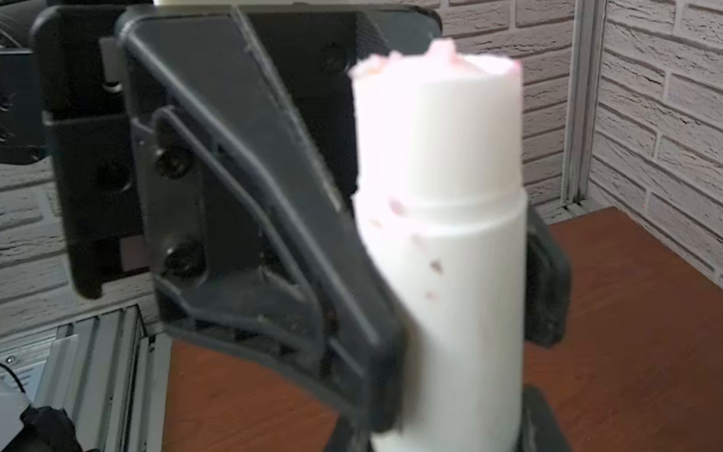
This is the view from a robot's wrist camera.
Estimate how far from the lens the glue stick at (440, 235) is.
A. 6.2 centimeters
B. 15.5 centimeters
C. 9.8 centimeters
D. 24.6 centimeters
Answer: A
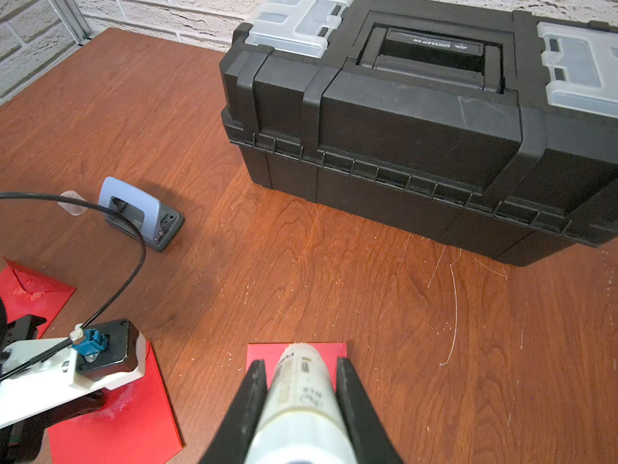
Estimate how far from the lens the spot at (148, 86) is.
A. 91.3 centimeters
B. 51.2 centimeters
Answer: B
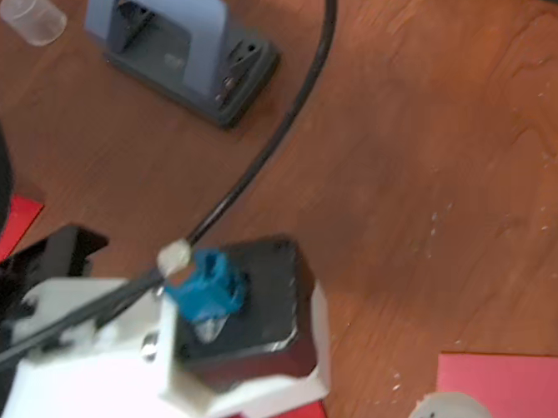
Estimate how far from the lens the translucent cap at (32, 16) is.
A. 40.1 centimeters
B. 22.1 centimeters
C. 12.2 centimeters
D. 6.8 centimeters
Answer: A
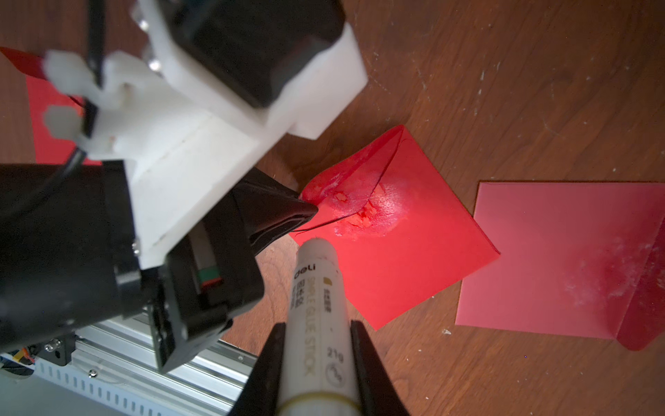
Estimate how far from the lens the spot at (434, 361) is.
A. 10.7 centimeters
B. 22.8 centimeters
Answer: B
